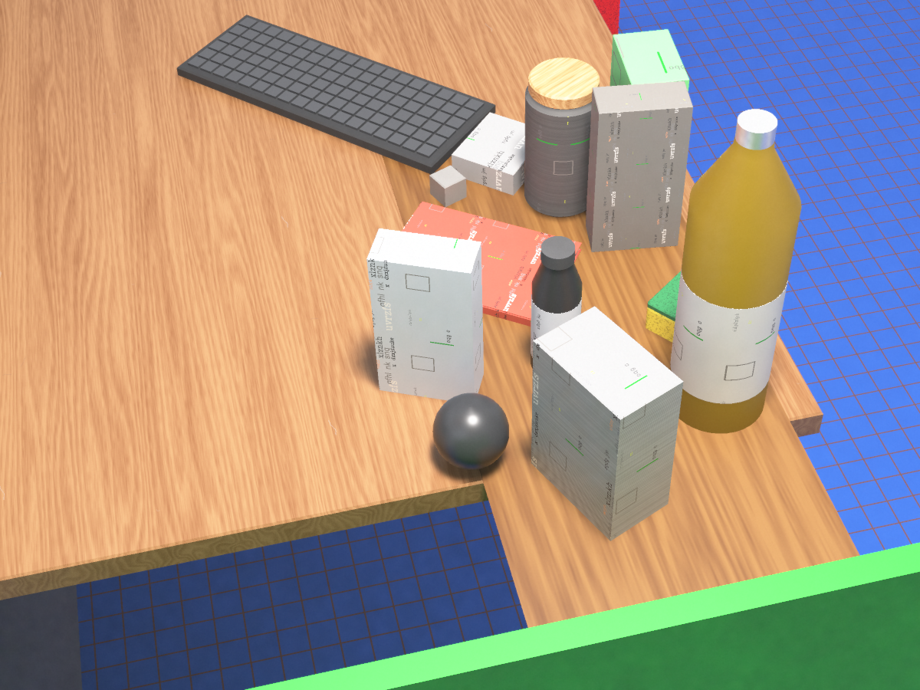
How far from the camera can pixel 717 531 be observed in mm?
1199

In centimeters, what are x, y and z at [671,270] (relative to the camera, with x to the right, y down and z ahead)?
(21.0, -7.4, 142.4)

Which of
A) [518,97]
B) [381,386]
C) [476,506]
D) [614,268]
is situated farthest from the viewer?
[476,506]

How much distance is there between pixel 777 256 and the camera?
113.1 centimetres

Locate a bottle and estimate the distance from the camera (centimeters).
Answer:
[734, 279], 114.1 centimeters

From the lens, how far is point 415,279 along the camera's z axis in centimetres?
120.8

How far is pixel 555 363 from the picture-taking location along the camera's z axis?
1.130 metres

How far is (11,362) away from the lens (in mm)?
1359

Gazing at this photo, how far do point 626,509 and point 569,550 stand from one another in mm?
59

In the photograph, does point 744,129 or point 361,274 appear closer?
point 744,129

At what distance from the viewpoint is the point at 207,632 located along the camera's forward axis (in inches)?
84.66

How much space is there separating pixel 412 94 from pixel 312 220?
0.219 metres

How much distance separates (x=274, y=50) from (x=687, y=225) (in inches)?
27.79

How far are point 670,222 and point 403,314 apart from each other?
33.1 centimetres

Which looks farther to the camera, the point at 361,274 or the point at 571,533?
the point at 361,274

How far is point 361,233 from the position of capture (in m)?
1.476

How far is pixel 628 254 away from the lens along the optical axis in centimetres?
144.3

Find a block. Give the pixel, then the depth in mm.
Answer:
(448, 185), 1483 mm

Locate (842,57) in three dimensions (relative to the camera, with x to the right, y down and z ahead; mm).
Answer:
(840, -631, 3144)
